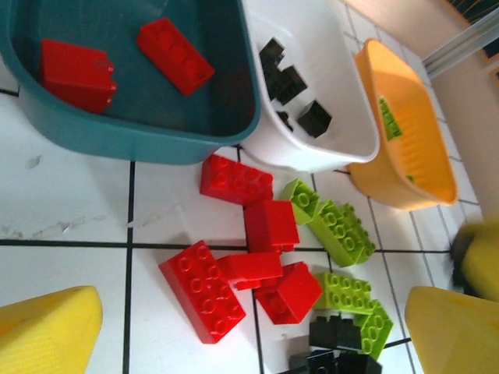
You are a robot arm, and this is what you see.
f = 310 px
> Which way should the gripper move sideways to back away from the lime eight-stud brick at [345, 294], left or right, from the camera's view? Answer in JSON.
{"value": "left"}
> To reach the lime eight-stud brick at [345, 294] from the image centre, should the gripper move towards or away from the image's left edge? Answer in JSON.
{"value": "away from"}
